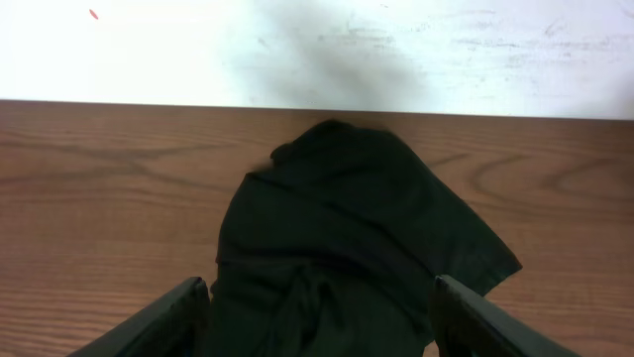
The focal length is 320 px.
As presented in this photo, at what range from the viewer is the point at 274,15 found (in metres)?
0.335

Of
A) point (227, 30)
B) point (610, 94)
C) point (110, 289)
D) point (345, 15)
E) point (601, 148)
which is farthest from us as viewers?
point (601, 148)

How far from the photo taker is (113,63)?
1.367 feet

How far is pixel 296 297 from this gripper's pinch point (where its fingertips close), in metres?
0.272

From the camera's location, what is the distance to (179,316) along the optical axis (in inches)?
3.12

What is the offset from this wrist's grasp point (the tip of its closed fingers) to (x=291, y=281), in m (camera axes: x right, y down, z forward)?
(-0.030, 0.080, 0.263)

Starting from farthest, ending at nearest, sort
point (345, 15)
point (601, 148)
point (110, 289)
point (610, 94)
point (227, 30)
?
point (601, 148), point (610, 94), point (110, 289), point (227, 30), point (345, 15)

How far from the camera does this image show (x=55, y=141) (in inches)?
18.73

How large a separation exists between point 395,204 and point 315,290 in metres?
0.147

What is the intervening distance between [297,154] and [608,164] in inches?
17.43

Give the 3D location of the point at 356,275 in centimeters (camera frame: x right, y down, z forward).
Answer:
(4.1, 10.9, 36.5)

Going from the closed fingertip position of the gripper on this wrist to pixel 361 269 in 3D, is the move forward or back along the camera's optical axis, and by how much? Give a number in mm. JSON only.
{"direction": "forward", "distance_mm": 275}

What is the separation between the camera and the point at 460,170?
17.84 inches

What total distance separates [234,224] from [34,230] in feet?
0.924

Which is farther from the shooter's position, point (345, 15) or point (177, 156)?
point (177, 156)

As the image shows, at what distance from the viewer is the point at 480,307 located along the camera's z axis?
71 millimetres

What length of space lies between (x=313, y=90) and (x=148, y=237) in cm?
29.8

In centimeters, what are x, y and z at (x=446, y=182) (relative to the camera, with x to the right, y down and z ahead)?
(17.6, 0.6, 44.6)

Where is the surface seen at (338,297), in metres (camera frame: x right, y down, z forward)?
(0.020, 0.128, 0.349)

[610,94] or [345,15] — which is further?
[610,94]

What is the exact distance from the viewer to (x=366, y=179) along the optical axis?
0.418 meters

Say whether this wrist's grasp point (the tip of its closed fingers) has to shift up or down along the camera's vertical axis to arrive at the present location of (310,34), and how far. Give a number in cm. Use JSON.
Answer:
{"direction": "up", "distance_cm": 19.4}

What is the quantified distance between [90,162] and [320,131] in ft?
1.105

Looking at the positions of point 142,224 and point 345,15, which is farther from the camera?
point 142,224

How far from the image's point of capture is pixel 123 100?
0.493 meters

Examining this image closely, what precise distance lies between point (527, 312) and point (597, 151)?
26.4cm

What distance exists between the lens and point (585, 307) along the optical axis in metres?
0.388
